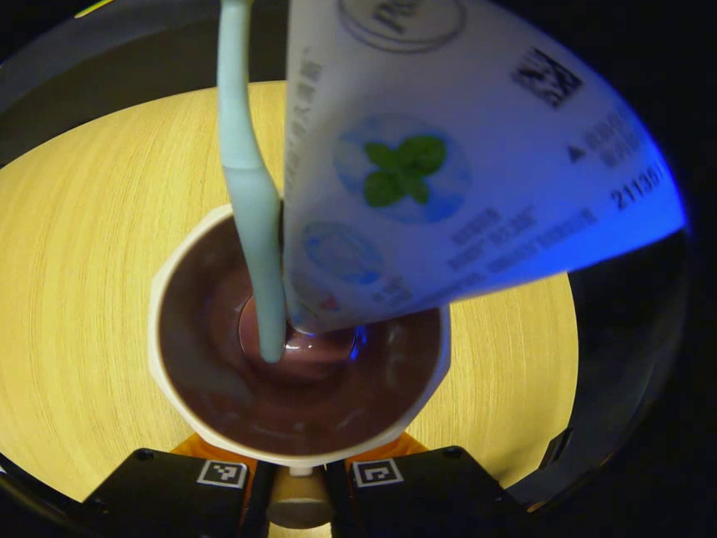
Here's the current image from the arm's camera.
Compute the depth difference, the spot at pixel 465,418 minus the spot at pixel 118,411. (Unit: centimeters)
~11.6 centimetres

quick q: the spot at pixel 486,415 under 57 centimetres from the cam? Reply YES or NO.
YES

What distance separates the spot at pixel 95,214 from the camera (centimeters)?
~25.5 centimetres

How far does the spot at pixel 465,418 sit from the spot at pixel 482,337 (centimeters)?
~13.7 centimetres

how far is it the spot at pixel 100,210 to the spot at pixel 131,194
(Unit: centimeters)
~6.6 centimetres

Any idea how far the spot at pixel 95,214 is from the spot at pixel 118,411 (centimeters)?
~34.7 centimetres

